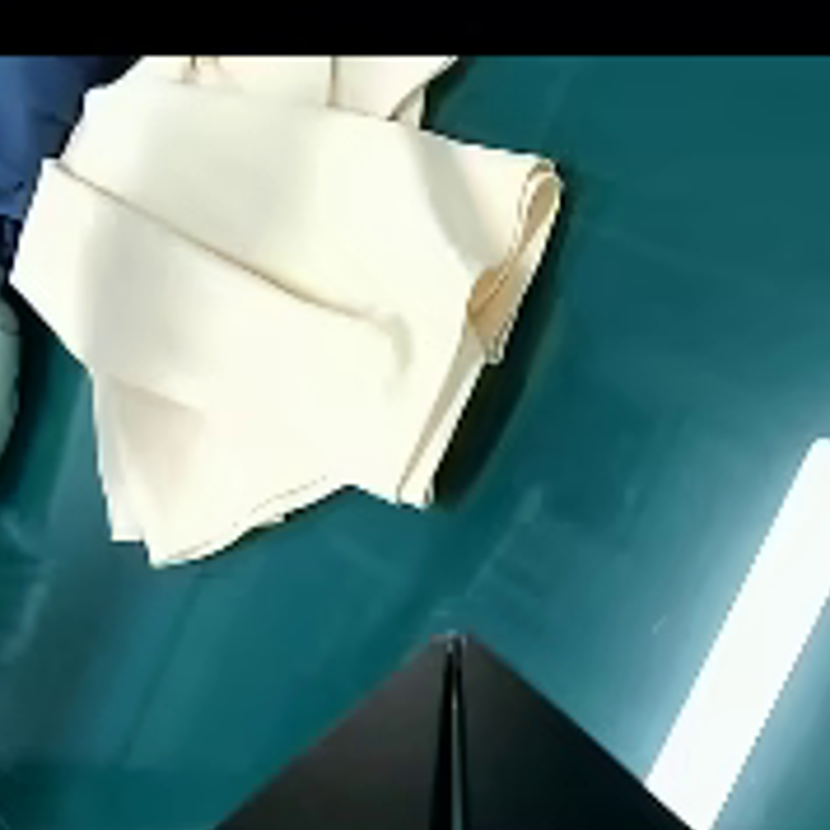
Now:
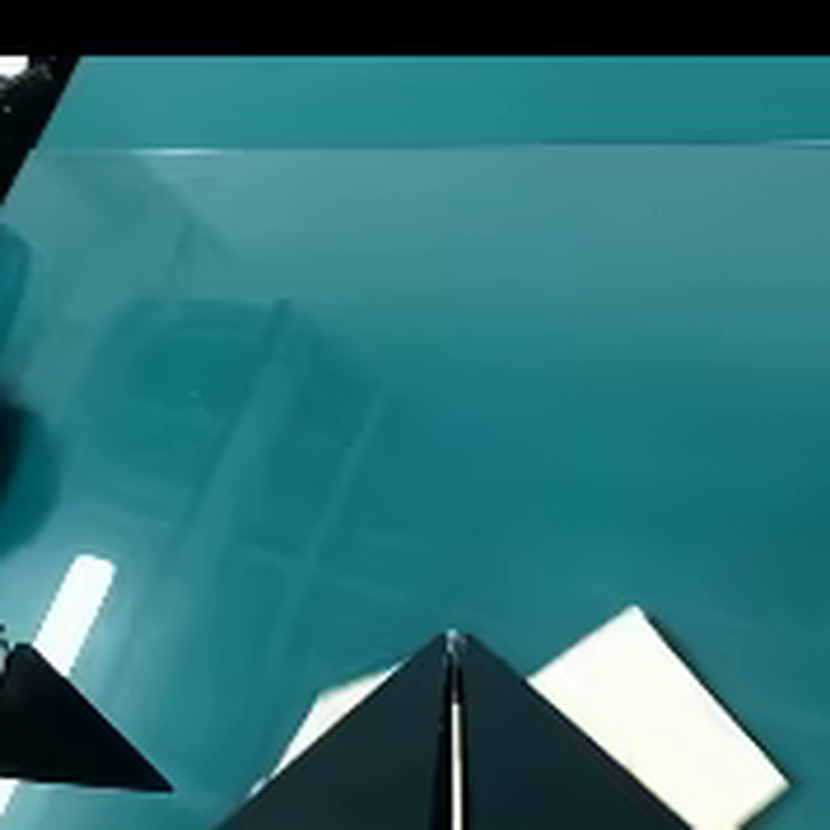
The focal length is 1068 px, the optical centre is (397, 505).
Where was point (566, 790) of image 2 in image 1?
on the gripper
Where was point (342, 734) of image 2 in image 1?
on the gripper
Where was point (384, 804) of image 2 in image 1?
on the gripper
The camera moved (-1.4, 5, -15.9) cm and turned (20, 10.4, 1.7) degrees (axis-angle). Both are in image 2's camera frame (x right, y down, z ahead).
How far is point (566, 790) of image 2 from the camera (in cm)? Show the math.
In image 1: it moves with the camera, so can't triangulate
Depth by eye ≈ 11.2 cm
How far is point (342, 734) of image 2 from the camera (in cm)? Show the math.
In image 1: it moves with the camera, so can't triangulate
Depth by eye ≈ 12.8 cm
